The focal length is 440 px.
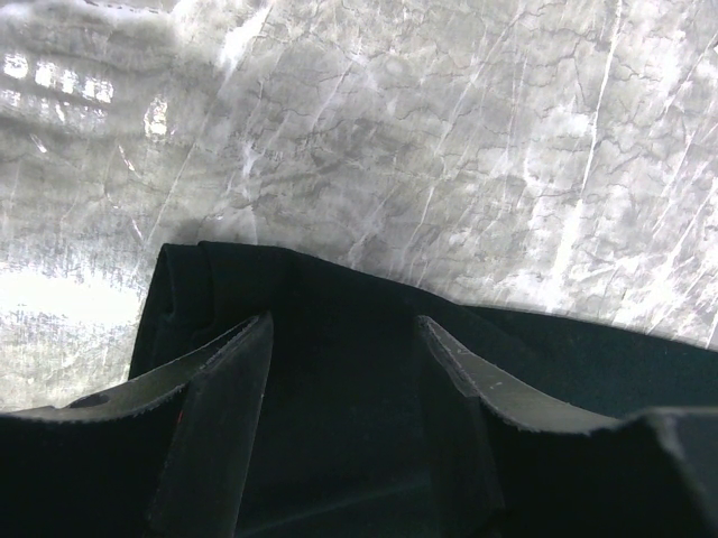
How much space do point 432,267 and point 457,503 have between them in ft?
0.311

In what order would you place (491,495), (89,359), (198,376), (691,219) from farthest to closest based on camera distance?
1. (691,219)
2. (89,359)
3. (198,376)
4. (491,495)

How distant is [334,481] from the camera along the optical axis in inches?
6.76

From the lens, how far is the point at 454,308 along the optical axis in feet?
0.566

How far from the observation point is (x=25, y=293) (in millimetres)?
129

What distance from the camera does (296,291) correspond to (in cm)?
14.8

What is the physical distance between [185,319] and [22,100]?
0.238ft

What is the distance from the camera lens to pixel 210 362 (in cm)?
9.8

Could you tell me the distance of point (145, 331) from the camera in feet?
0.460

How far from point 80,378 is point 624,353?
225 millimetres

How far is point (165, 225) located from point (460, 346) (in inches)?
3.73

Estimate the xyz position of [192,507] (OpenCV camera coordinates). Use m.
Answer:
(-0.032, 0.046, 0.085)

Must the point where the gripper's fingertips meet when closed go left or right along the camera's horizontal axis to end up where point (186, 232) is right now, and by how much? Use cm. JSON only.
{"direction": "left", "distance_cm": 4.8}

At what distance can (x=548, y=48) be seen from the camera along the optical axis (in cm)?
15.4

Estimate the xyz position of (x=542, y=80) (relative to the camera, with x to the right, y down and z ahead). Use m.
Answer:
(0.067, -0.069, 0.157)

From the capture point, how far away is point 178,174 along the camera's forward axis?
13.2 cm

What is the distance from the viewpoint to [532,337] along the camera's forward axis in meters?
0.186

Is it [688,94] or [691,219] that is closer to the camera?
[688,94]

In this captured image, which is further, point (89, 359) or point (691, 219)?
point (691, 219)

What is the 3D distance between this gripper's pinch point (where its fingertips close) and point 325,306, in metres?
0.008

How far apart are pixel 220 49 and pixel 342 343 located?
0.334 ft

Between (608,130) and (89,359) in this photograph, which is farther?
(608,130)

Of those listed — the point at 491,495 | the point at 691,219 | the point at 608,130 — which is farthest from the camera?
the point at 691,219

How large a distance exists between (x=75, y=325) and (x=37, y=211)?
0.119 ft

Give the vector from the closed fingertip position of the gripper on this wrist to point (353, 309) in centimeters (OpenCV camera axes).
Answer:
(0.5, -0.4, 0.7)

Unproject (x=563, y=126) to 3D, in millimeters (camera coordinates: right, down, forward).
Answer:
(78, -55, 165)

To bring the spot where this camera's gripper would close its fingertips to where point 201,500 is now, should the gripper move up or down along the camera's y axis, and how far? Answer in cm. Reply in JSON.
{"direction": "down", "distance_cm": 2.9}
